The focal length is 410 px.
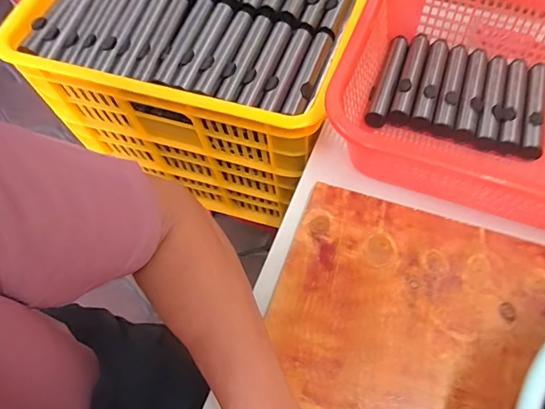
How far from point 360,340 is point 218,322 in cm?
13.9

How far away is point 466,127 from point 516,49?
155 mm

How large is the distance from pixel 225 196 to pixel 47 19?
0.335m

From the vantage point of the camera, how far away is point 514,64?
525 millimetres

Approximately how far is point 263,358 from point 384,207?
0.217 metres

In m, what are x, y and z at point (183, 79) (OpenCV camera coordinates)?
(-0.102, -0.146, 0.519)

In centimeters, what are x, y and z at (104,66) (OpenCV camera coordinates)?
(-20.2, -16.6, 55.0)

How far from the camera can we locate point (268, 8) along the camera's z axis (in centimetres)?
56.0

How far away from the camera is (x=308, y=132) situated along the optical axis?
49.8 centimetres

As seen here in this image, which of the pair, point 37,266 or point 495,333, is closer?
point 37,266

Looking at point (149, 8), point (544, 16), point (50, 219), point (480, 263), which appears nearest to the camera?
point (50, 219)

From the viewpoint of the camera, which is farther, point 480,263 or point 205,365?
point 480,263

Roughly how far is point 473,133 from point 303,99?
206 mm

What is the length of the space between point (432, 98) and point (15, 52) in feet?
1.667

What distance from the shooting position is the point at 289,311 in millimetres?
395

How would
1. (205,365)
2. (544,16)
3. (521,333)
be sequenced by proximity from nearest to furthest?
(205,365) → (521,333) → (544,16)

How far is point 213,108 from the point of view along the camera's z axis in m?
0.502

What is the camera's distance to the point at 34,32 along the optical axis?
0.576 m

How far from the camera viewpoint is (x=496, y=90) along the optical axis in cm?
50.1

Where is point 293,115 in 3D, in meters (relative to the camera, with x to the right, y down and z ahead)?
(0.026, -0.102, 0.487)

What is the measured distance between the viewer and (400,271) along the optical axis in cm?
40.5

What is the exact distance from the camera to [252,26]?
0.554 m

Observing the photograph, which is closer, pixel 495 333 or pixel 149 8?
pixel 495 333
